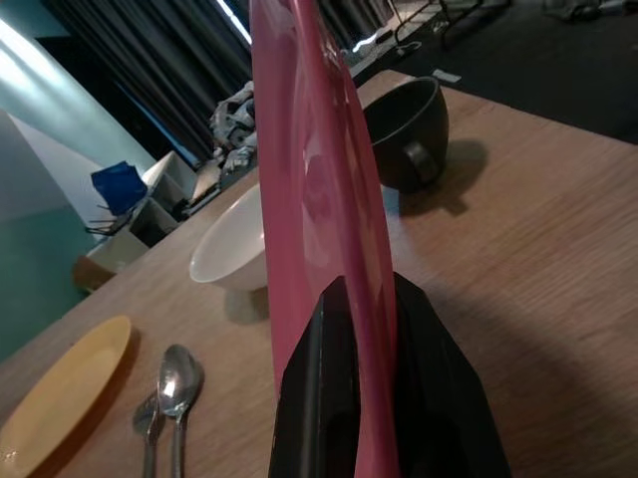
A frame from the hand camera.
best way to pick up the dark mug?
Grip it by the handle or close the jaws over its rim, keeping it upright.
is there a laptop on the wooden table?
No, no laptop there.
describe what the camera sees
A tilted view of a wooden table with a pink object close to the camera between dark gripper fingers, plus a dark mug, a white bowl, a yellowish plate and some cutlery.
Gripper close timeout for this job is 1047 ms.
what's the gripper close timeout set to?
The gripper close timeout is 1047 ms.
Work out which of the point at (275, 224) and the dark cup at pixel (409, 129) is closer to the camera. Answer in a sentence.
The nearer one is the point at (275, 224).
